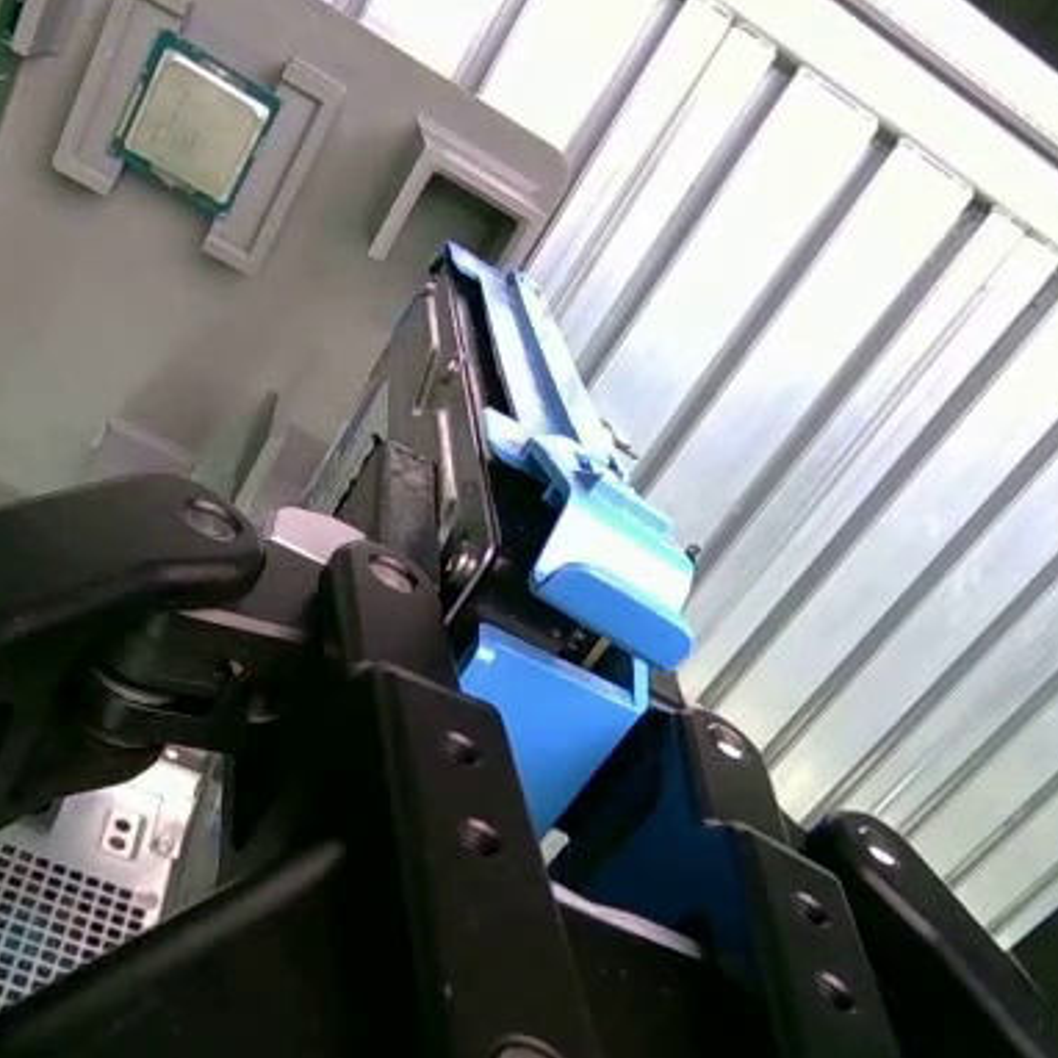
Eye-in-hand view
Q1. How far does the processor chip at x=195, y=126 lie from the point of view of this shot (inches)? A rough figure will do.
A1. 12 inches

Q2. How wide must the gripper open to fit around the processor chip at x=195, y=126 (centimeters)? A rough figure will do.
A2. 3 centimeters

